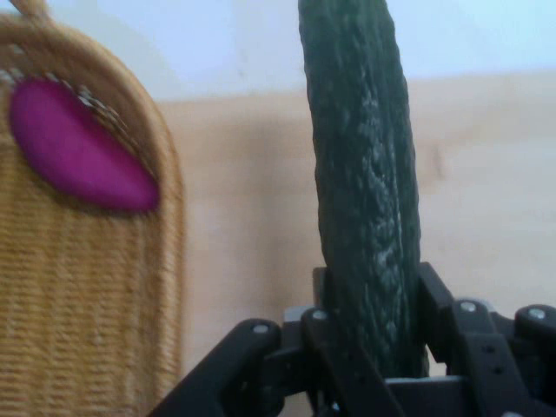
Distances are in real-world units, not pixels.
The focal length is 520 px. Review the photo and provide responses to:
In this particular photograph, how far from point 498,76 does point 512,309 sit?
14.4 centimetres

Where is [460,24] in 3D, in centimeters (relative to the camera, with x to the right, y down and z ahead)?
(11.8, -11.9, 34.3)

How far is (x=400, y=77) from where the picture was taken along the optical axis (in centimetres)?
16.4

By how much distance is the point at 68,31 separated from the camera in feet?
0.97

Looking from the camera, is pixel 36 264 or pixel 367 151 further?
pixel 36 264

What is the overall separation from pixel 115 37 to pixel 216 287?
0.633ft

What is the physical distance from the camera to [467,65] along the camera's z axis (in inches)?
13.18

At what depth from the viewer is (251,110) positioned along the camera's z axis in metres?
0.34

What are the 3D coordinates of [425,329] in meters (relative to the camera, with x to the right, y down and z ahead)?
(0.043, 0.036, 0.157)

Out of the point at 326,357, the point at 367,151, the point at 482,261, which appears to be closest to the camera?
the point at 326,357

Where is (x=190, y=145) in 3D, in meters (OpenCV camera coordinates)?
(-0.057, -0.041, 0.341)

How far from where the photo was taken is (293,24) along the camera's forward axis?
0.36 m

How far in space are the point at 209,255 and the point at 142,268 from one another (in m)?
0.04

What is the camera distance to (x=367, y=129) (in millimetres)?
154

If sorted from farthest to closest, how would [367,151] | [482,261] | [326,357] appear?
[482,261] > [367,151] > [326,357]

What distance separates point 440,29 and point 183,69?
0.17m

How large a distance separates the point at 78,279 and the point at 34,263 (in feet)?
0.10

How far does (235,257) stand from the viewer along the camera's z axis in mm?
318

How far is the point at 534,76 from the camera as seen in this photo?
0.33 meters

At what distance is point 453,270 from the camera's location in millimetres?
301

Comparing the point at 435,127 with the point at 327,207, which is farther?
the point at 435,127

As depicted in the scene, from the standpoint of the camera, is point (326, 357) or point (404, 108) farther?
point (404, 108)

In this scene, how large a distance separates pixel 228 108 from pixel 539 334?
253 mm
